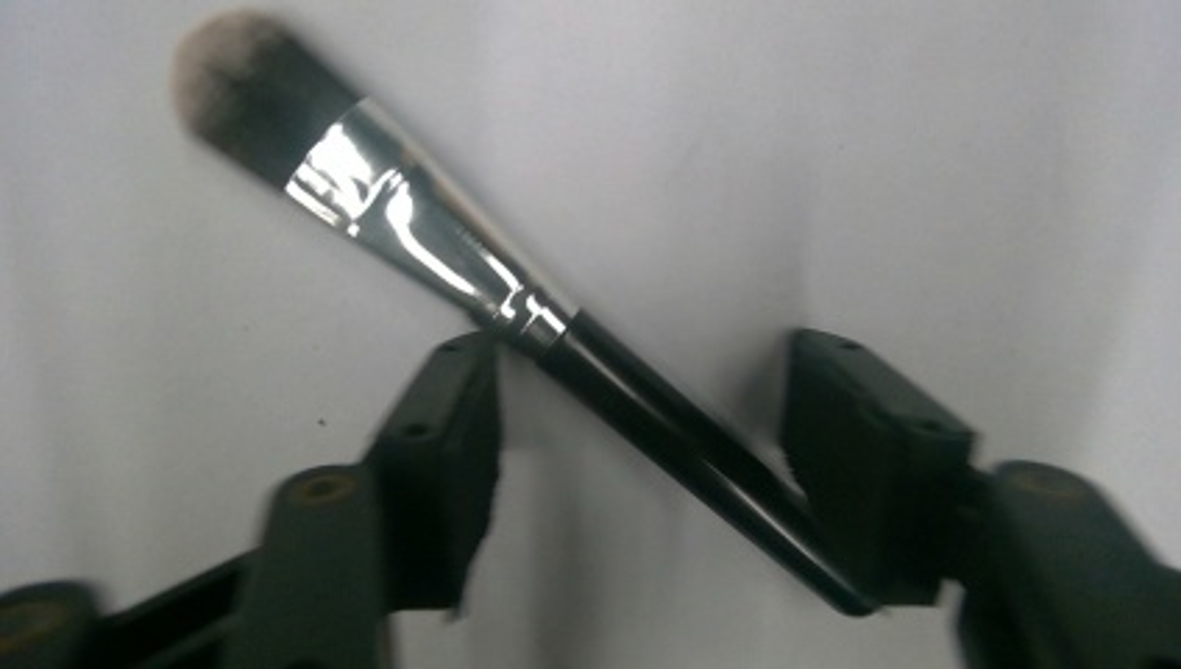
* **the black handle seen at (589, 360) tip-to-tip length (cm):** 5.7
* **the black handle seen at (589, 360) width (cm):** 1.1
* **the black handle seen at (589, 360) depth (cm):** 10.0
